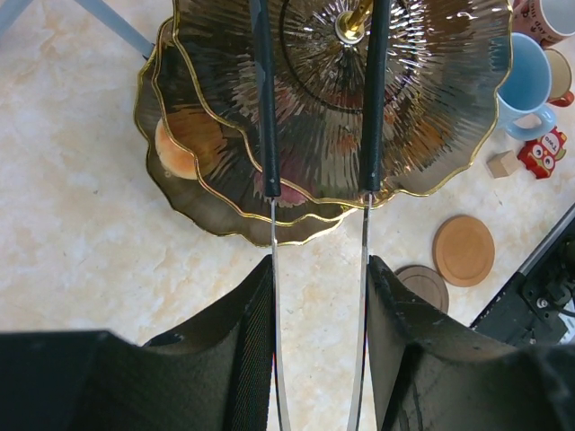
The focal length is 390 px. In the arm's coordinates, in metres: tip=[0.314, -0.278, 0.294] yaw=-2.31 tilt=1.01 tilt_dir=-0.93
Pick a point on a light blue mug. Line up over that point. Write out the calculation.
Light blue mug: pixel (524, 92)
Where the gripper would land: (245, 262)
Gap right in the picture: about 0.318 m
Gap up in the picture: about 0.203 m
Picture right, in the arm's axes = (cos(yaw), sin(yaw)) = (cos(-2.31), sin(-2.31)) = (-0.674, -0.739)
Picture up, in the arm's axes = (-sin(yaw), cos(yaw)) = (0.739, -0.674)
Move = gap right * picture right + gap up * picture up = 0.318 * (-0.674, -0.739) + 0.203 * (0.739, -0.674) = (-0.064, -0.372) m
Target = tip + move = (0.314, -0.278) + (-0.064, -0.372) = (0.250, -0.650) m
Length of the move = sqrt((-0.064)^2 + (-0.372)^2) = 0.377 m
Lined up already (within 0.02 m)? 0.377 >= 0.02, so no
